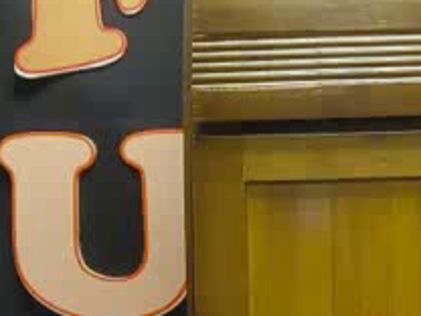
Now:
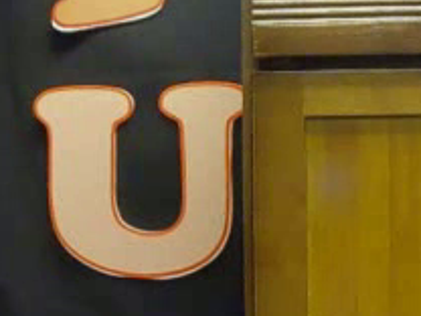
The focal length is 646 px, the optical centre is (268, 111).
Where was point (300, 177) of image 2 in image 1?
[241, 241]
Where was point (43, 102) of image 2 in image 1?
[6, 147]
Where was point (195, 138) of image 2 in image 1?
[156, 186]
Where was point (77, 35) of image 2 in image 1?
[40, 81]
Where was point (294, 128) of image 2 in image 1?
[235, 193]
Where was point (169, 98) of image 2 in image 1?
[130, 145]
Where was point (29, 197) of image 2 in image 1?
out of view
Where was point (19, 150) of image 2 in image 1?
out of view
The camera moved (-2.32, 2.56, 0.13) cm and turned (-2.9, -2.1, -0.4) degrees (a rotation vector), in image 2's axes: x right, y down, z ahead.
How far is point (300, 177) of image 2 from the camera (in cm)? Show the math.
Match in image 1: (241, 241)
Lens distortion: too large to triangulate
Estimated depth ≈ 40.6 cm
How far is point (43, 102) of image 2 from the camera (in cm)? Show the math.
Match in image 1: (6, 147)
Lens distortion: too large to triangulate
Estimated depth ≈ 95.8 cm
